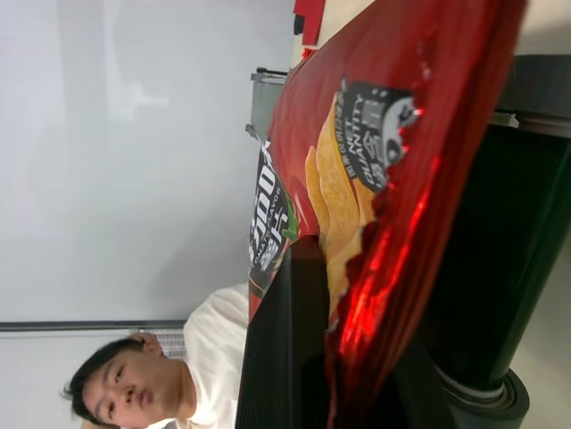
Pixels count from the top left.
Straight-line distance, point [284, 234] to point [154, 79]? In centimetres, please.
I'd say 82.1 cm.
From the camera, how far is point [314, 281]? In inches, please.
I'd say 2.8 in.
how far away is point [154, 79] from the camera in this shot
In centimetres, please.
Somewhere near 81.2 cm.
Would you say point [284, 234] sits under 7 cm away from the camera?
No.
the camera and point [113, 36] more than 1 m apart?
No.
